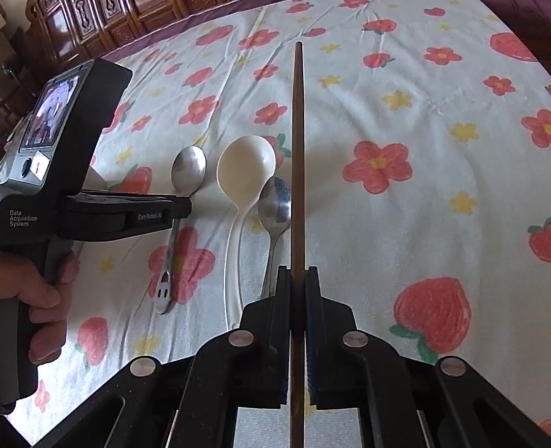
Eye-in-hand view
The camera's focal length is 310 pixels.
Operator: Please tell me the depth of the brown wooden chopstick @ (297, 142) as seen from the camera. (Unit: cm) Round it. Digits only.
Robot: 13
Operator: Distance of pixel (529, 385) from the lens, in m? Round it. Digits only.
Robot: 0.12
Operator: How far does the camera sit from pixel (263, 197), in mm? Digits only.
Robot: 242
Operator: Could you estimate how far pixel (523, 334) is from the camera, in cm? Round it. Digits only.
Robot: 14
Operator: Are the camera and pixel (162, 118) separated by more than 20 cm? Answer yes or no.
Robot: Yes.
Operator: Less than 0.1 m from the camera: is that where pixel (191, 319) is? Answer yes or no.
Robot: No.
